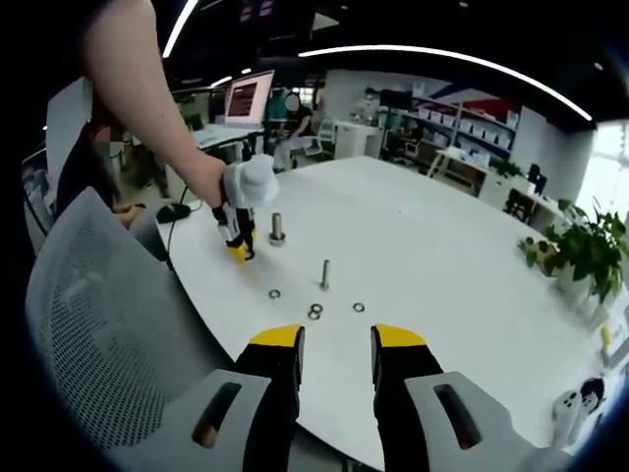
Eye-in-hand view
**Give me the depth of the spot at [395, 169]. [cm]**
106.3 cm.

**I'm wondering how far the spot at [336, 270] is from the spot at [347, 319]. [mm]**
107 mm.

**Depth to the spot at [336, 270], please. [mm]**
385 mm.

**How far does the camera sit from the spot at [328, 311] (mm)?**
308 mm.

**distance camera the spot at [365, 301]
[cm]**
32.9 cm.

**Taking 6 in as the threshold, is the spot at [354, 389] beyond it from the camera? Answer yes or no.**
Yes.

